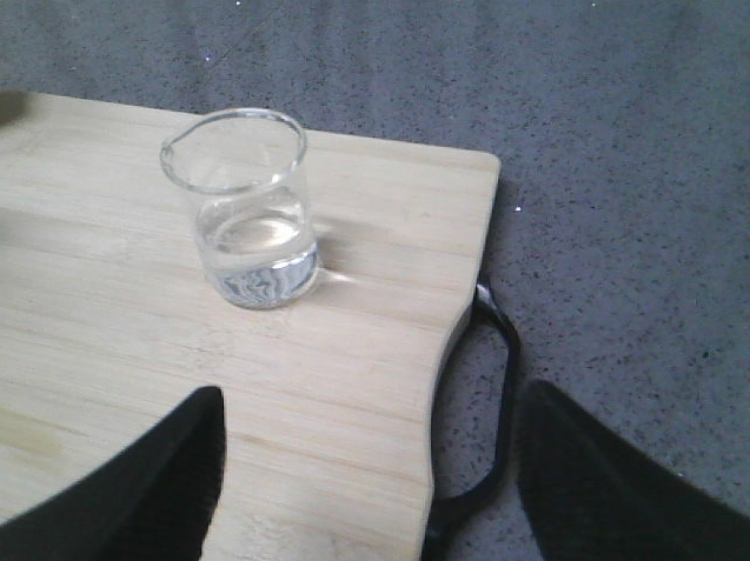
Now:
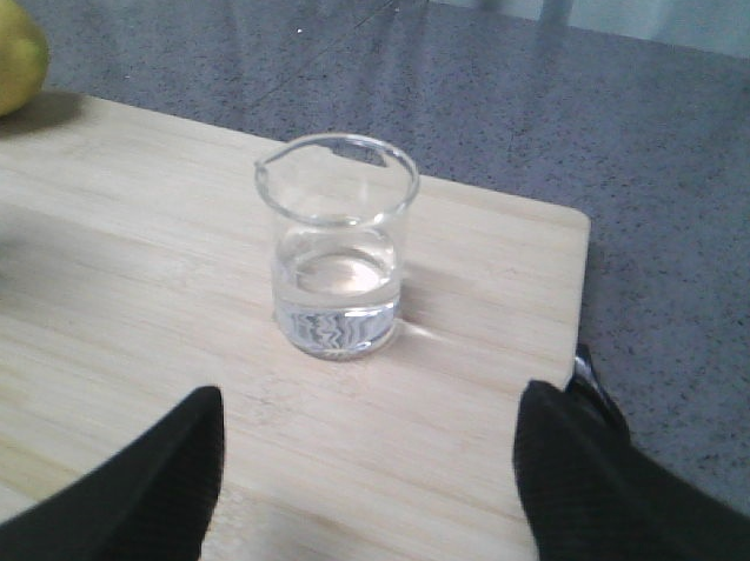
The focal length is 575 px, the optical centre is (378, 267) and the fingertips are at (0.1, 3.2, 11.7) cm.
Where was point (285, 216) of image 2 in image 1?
[190, 190]
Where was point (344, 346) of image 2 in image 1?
[270, 297]
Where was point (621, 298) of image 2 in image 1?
[531, 229]
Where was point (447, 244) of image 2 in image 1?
[368, 197]
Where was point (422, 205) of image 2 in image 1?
[345, 163]
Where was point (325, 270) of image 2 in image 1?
[242, 233]
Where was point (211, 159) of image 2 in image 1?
[150, 141]
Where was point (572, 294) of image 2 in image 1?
[478, 231]
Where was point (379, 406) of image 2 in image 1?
[301, 343]
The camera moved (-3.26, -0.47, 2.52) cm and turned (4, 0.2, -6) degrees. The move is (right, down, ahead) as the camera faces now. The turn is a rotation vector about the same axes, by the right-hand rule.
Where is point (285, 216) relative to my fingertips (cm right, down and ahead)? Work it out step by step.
Same point in image 1: (190, 190)
Lens distortion: small
Without the rotation = (190, 190) rotated by (-4, -0.2, 6) degrees = (196, 211)
Parallax in x = 196 - 285 = -89 px
Pixels from centre = 196 - 378 = -182 px
Depth = (focal length × move right - pixels from centre × move ahead) / parallax = (575 × (-3.26) - (-182) × 2.52) / (-89) = (-1874.5 - (-458.64)) / (-89) = -1415.86 / (-89) = 15.9 cm
Right of the camera = (x - centre x) × depth / focal length = (285 - 378) × 15.9 / 575 = -2.6 cm
Down from the camera = (y - centre y) × depth / focal length = (216 - 267) × 15.9 / 575 = -1.4 cm
From the fingertips = (right, down, depth) - fingertips = (-2.6, -1.4, 15.9) - (0.1, 3.2, 11.7) = (-2.7, -4.6, 4.2) cm
Between the fingers? no
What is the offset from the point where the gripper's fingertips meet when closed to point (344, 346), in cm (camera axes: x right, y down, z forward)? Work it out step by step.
Same point in image 1: (270, 297)
Lens distortion: small
Without the rotation = (270, 297) rotated by (-4, -0.2, 6) degrees = (263, 326)
Parallax in x = 263 - 344 = -81 px
Pixels from centre = 263 - 378 = -115 px
Depth = (focal length × move right - pixels from centre × move ahead) / parallax = (575 × (-3.26) - (-115) × 2.52) / (-81) = (-1874.5 - (-289.8)) / (-81) = -1584.7 / (-81) = 19.6 cm
Right of the camera = (x - centre x) × depth / focal length = (344 - 378) × 19.6 / 575 = -1.2 cm
Down from the camera = (y - centre y) × depth / focal length = (346 - 267) × 19.6 / 575 = 2.7 cm
From the fingertips = (right, down, depth) - fingertips = (-1.2, 2.7, 19.6) - (0.1, 3.2, 11.7) = (-1.3, -0.5, 7.9) cm
Between the fingers? no
